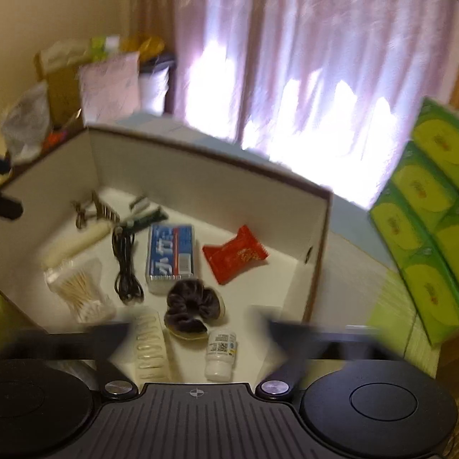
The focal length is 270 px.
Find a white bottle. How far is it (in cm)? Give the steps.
Pixel: (221, 355)
Opposite edges: (205, 354), (236, 357)
Size in the image = sqrt((236 - 205)^2 + (357 - 354)^2) = 31 px
True size: about 2.7 cm
Depth = focal length * true size / size in the image = 270 * 2.7 / 31 = 23.5 cm
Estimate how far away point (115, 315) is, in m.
0.26
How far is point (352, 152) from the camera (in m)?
1.01
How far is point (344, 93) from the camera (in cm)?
87.2
